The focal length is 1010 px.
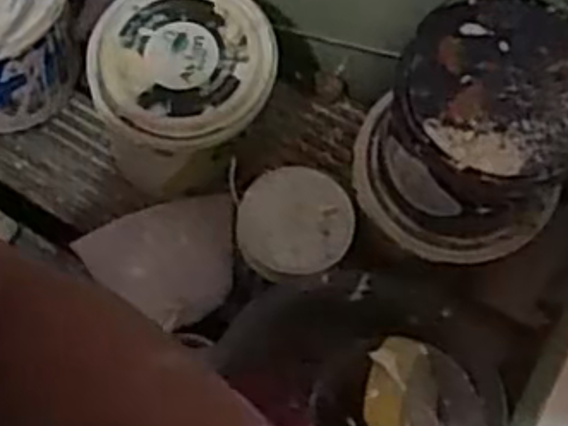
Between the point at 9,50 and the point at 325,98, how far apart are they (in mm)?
369

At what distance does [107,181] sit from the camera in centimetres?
112.2

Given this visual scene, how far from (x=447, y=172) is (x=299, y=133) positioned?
0.389m

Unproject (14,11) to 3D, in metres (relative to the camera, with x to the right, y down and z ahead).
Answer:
(-0.258, -0.194, 0.940)

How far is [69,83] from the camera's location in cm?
110.3

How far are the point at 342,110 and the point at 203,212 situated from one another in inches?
8.38

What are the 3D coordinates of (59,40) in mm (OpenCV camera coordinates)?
(-225, -174, 990)

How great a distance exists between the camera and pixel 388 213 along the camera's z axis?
90.9 cm

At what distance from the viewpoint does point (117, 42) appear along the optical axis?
3.093 ft

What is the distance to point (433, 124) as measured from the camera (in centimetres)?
75.5

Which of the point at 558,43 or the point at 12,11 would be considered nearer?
the point at 558,43

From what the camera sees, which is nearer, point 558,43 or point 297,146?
point 558,43

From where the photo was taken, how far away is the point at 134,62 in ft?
3.087

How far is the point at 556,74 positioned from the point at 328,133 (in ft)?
1.278

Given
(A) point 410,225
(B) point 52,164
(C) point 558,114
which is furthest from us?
(B) point 52,164

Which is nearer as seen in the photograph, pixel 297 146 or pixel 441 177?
pixel 441 177

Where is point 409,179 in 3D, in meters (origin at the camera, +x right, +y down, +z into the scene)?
(0.102, -0.028, 0.853)

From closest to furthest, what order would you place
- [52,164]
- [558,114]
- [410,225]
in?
[558,114]
[410,225]
[52,164]

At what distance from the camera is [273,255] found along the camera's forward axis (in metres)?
0.923

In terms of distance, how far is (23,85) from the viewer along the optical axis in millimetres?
1008

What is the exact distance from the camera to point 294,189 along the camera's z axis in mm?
943

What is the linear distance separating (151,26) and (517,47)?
0.346m

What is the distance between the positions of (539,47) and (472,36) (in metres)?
0.048
